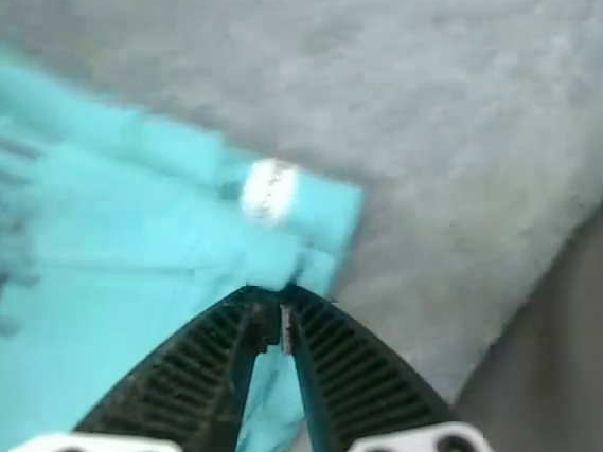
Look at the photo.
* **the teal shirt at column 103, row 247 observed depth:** 128 mm
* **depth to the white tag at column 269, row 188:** 123 mm
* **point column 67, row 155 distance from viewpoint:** 122 mm
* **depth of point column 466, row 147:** 126 mm
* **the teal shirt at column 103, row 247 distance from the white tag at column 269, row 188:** 47 mm
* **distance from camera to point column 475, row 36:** 118 mm
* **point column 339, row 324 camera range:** 112 mm
